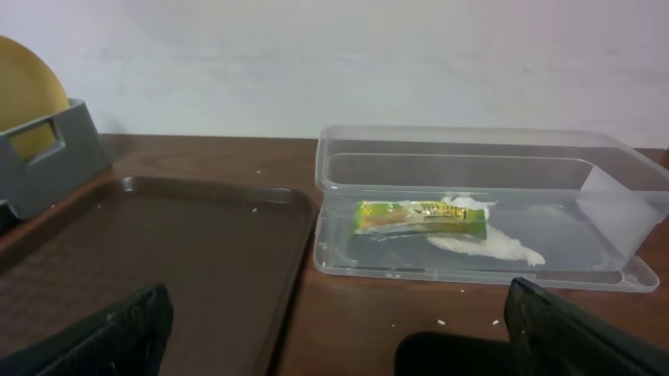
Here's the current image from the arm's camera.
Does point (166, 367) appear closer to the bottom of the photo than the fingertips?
Yes
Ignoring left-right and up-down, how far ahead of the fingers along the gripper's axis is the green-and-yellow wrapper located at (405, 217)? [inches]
9.0in
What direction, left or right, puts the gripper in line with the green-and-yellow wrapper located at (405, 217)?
Right
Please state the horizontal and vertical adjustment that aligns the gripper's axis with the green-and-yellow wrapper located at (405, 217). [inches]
Right 2.9in / down 4.0in
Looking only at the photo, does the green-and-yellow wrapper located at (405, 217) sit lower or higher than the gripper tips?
Higher
